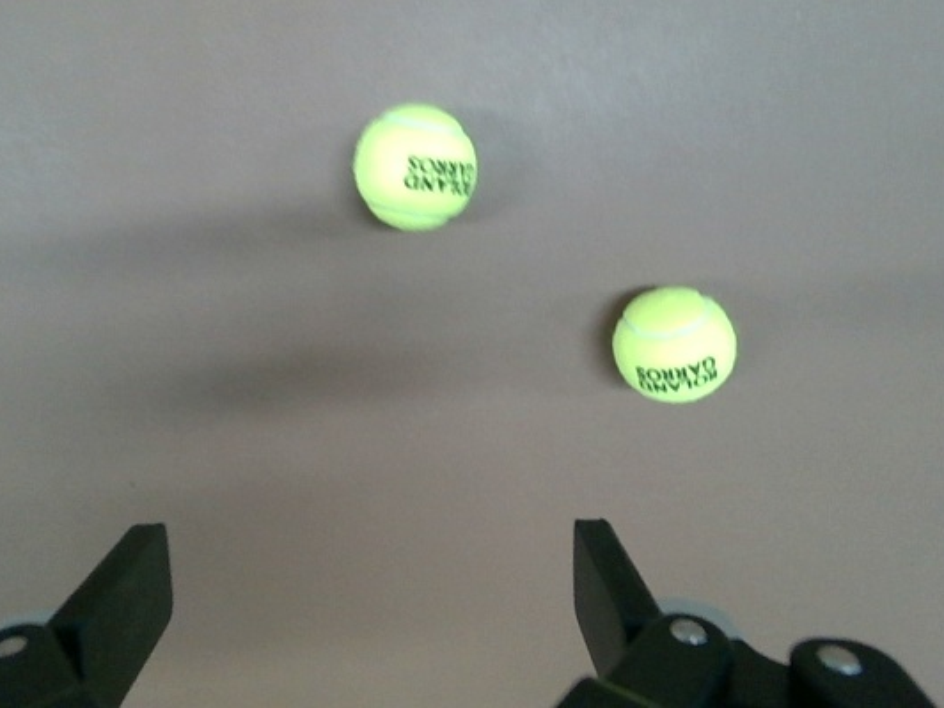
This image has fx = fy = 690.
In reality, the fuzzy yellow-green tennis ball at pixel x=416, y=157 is 6.6 cm wide.
